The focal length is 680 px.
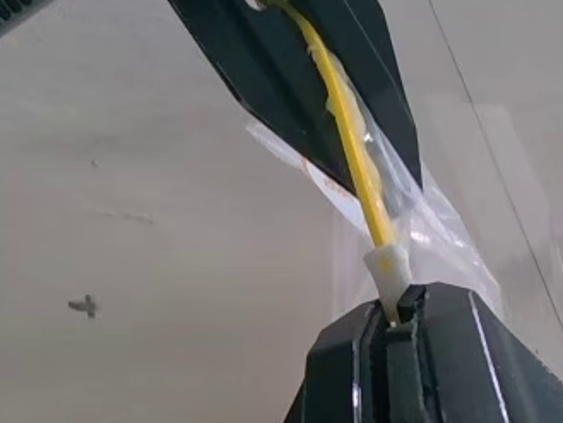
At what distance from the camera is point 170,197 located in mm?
230

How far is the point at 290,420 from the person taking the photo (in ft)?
0.236

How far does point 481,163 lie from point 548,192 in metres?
0.052

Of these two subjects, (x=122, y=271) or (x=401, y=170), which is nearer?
(x=401, y=170)

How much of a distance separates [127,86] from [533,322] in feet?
0.678

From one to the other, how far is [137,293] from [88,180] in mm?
39

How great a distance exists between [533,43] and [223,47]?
32.2 centimetres

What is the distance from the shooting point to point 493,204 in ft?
1.064

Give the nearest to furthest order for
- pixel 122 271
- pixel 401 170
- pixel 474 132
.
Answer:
pixel 401 170 < pixel 122 271 < pixel 474 132

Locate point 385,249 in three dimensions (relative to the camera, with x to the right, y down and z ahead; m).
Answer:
(0.015, 0.005, 0.095)

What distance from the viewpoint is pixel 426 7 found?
0.359 meters

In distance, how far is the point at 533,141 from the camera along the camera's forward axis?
36.6 centimetres

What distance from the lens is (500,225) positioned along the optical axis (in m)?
0.322

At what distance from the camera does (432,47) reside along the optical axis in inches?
13.69

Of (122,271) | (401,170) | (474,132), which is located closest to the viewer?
(401,170)

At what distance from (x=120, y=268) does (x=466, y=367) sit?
15.9cm

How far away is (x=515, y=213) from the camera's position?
33.2 centimetres

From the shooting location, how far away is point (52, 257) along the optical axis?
0.658 ft

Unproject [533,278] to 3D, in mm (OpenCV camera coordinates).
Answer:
(124, 33, 320)

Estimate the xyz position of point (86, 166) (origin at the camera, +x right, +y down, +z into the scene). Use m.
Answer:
(-0.060, -0.013, 0.218)
